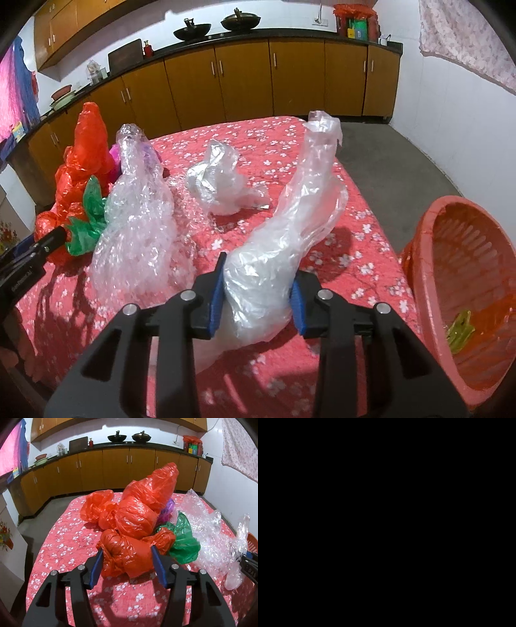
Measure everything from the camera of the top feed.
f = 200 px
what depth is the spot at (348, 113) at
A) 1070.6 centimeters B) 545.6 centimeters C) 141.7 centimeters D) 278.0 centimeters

C)

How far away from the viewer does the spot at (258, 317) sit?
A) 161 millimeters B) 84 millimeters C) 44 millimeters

B)

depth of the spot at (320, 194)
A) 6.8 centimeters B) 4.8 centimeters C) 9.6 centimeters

C)

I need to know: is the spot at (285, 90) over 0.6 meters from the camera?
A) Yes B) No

A)

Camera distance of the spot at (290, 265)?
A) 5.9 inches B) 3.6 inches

B)

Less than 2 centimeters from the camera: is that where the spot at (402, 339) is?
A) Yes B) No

B)

